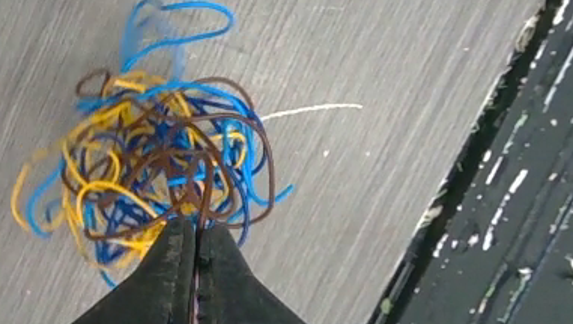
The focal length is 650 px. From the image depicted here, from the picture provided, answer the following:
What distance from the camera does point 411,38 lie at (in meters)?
0.354

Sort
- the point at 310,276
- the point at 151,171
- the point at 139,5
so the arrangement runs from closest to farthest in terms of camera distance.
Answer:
1. the point at 151,171
2. the point at 139,5
3. the point at 310,276

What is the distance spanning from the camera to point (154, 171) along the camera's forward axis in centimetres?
23.2

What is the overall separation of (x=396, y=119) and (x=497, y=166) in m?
0.066

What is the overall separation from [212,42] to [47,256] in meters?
0.141

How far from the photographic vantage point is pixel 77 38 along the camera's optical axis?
0.313m

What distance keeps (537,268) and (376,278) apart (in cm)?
9.4

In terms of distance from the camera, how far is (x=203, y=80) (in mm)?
332

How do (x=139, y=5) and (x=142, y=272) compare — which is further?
(x=139, y=5)

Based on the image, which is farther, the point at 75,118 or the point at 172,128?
the point at 75,118

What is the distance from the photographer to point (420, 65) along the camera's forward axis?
35.8cm

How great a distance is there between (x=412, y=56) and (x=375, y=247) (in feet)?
0.349

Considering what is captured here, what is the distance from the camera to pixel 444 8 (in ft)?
1.166

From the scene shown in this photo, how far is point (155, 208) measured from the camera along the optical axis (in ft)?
0.765

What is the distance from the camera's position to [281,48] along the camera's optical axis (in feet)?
1.112

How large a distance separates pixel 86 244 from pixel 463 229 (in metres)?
0.210

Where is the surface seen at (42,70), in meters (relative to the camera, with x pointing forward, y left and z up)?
(0.312, 0.122, 0.046)

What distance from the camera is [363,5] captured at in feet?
1.131

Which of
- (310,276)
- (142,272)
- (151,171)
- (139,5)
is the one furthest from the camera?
(310,276)

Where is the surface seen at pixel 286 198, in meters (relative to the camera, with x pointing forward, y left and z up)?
(0.355, 0.001, -0.019)

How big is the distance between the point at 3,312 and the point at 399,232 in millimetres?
220

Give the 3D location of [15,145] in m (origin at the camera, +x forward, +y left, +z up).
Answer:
(0.315, 0.138, 0.008)

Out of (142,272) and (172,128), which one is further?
(172,128)
